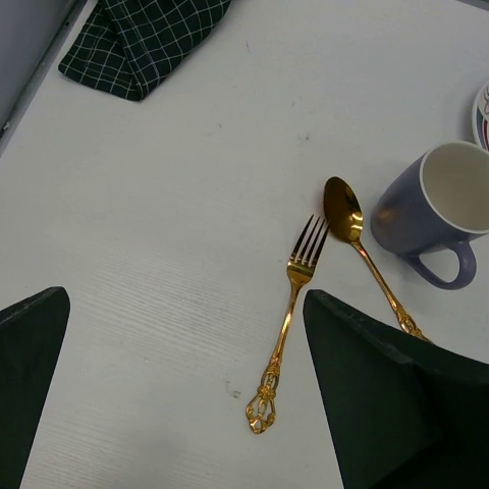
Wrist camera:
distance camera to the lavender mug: 14in.
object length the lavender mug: 4in.
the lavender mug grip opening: 3in.
